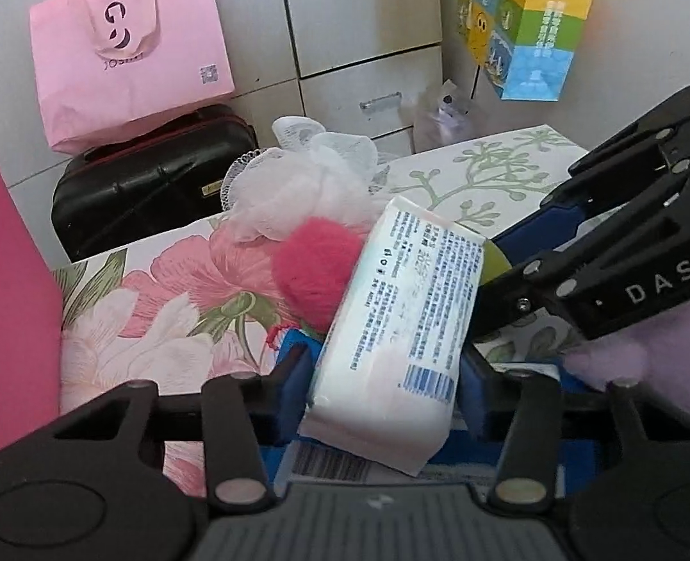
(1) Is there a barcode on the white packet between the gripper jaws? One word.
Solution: Yes
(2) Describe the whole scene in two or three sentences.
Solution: A black gripper is at a table with a floral cloth, with a white packet covered in blue print and a barcode between its jaws. Around it are a pink fluffy ball, a white mesh puff, a blue item underneath and part of another black arm on the right. Behind the table are a pink bag, a shiny black case, pale cabinets and a colourful box-like item.
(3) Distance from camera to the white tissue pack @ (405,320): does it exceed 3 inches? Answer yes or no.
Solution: yes
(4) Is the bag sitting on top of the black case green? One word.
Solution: No
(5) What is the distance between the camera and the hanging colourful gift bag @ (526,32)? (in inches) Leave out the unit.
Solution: 21.7
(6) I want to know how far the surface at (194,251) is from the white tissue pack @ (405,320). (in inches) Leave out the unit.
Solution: 6.7
